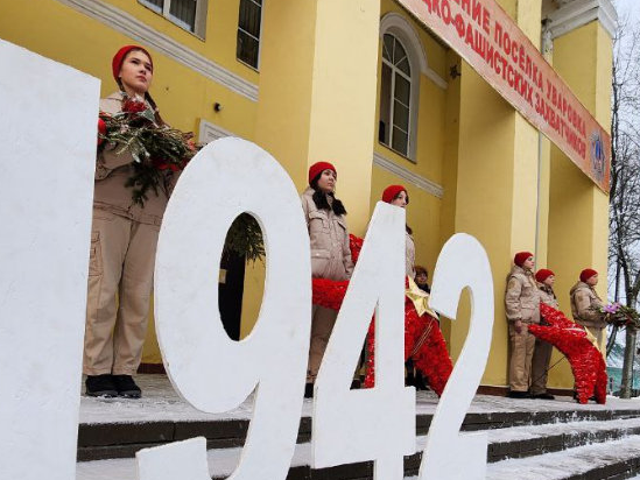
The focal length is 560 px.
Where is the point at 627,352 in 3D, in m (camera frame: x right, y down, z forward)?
(7.41, 2.80, 14.22)

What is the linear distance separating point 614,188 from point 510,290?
1334cm

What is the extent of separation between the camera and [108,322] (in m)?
2.76

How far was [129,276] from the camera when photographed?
9.61 feet

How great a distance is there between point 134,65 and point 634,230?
708 inches

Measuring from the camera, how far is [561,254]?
31.9 feet

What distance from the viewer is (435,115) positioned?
1115cm

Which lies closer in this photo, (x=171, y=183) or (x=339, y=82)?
(x=171, y=183)

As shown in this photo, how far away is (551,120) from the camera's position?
8.10 m

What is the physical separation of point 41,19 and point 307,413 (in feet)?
15.3

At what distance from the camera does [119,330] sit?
290cm

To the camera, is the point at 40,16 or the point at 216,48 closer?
the point at 40,16

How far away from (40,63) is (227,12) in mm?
6374

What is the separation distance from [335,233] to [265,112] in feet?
4.20

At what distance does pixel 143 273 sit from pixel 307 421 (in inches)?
46.4

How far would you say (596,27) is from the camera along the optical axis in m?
9.90

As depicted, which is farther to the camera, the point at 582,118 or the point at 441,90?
the point at 441,90

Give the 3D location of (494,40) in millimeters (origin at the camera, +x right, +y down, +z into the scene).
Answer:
(1861, -2126, 6644)

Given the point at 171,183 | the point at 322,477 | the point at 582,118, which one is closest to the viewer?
the point at 322,477

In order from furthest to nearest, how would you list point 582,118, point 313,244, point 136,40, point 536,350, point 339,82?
point 582,118, point 536,350, point 136,40, point 339,82, point 313,244

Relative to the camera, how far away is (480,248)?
7.57 feet

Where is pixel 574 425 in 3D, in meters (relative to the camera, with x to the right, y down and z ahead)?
(2.10, 1.56, 4.75)

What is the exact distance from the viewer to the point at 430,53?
1113 cm
